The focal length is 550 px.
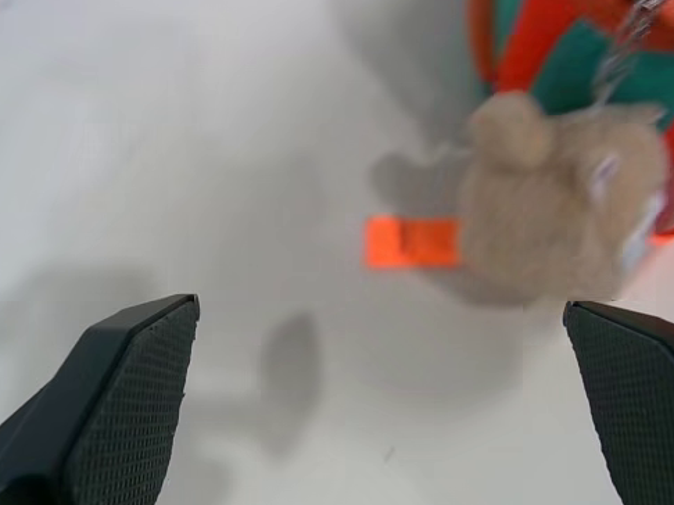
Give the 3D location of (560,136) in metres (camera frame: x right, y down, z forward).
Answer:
(0.067, -0.035, 0.164)

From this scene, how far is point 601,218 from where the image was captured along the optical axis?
0.157 metres

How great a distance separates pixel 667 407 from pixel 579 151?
104mm

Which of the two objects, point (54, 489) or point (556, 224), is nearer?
point (54, 489)

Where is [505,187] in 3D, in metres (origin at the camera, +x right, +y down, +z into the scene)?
(0.052, -0.020, 0.169)

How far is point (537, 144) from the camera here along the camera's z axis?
16.2 cm

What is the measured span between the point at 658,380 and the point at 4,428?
8.5cm

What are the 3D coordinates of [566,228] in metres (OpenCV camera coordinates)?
(0.068, -0.007, 0.161)

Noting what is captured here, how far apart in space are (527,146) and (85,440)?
14.2 cm

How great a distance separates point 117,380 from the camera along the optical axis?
0.069m

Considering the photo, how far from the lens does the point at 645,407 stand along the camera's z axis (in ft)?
0.254

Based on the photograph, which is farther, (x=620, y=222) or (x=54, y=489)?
(x=620, y=222)

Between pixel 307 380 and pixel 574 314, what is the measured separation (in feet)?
0.463

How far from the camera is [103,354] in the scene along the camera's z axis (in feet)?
0.236

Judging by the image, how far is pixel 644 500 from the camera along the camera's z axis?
0.250 ft

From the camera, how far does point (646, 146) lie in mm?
159

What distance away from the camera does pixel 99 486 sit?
0.063 metres

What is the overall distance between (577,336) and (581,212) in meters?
0.066

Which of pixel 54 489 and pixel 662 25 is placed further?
pixel 662 25

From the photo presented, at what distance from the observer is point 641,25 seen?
14.7cm

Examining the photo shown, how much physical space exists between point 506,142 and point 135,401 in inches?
5.10
